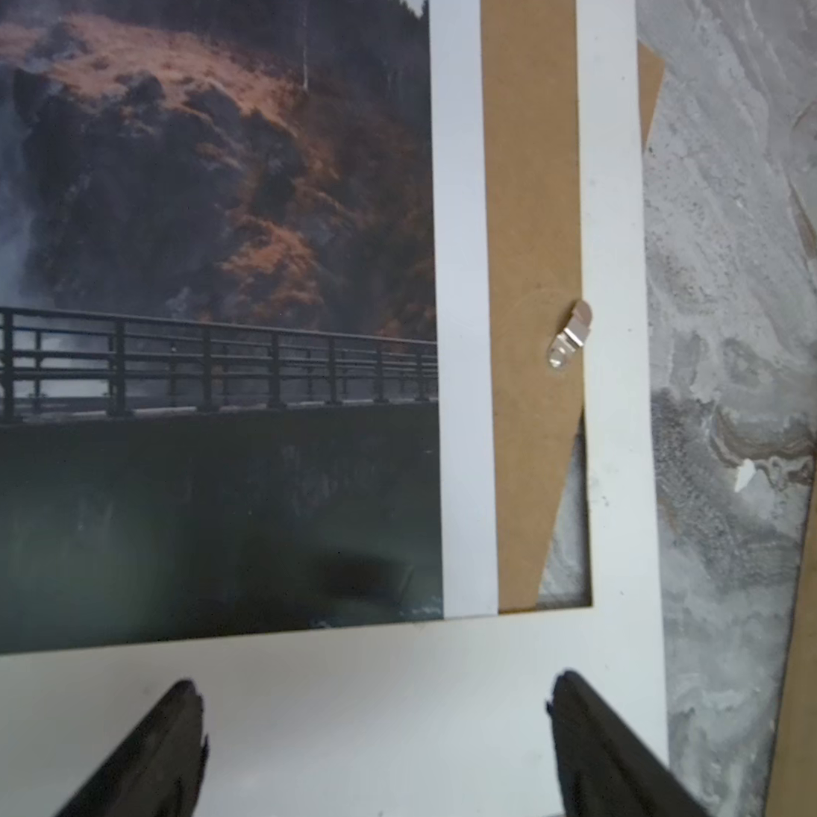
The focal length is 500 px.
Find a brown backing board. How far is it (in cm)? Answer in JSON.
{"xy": [527, 1], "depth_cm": 16.1}
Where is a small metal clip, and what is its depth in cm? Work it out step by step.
Pixel: (571, 336)
Edge pixels: (553, 368), (589, 307)
Size in pixels = √((589 - 553)² + (368 - 307)²) = 71 px
Real size ≈ 2.3 cm
Distance from the camera = focal length · real size / size in pixels = 500 · 2.3 / 71 = 16.2 cm
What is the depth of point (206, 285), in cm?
12.2
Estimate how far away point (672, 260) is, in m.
0.175
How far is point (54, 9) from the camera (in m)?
0.116
